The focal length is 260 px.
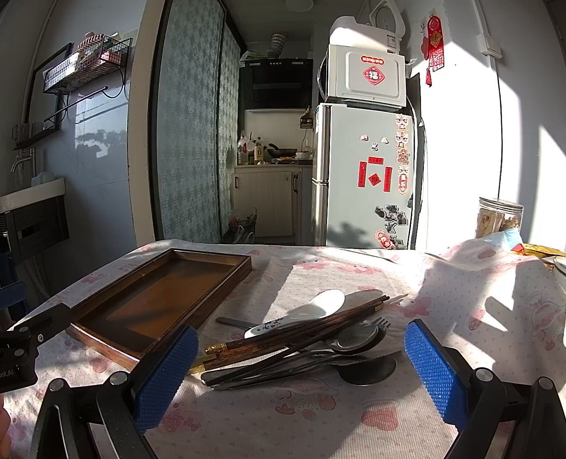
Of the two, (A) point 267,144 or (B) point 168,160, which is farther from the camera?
(A) point 267,144

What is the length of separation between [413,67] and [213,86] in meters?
1.317

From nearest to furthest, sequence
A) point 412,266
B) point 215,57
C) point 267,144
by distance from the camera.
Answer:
point 412,266 → point 215,57 → point 267,144

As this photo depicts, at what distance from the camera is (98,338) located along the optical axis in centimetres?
19.8

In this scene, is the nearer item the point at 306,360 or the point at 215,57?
the point at 306,360

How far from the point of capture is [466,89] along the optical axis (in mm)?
584

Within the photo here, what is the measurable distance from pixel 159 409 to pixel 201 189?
159.4 centimetres

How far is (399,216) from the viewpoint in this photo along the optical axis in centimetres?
95.1

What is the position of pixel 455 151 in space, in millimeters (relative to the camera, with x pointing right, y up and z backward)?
(600, 290, -720)

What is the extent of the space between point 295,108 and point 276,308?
2.553 metres

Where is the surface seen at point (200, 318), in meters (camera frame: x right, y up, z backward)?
(-0.100, -0.104, -0.279)

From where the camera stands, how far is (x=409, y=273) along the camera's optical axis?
0.391m

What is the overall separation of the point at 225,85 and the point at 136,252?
189.6cm

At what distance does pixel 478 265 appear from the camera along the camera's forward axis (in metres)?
0.263

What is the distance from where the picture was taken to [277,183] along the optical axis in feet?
7.329

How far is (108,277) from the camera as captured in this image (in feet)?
1.316

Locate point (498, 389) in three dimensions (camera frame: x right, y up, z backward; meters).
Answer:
(0.063, -0.046, -0.043)

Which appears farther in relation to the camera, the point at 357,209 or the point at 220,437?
the point at 357,209

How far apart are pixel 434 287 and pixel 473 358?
0.139 metres

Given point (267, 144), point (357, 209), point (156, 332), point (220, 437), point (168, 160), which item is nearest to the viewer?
point (220, 437)

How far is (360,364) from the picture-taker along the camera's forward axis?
0.198m

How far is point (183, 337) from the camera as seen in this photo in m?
0.088

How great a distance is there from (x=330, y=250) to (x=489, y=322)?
0.357m
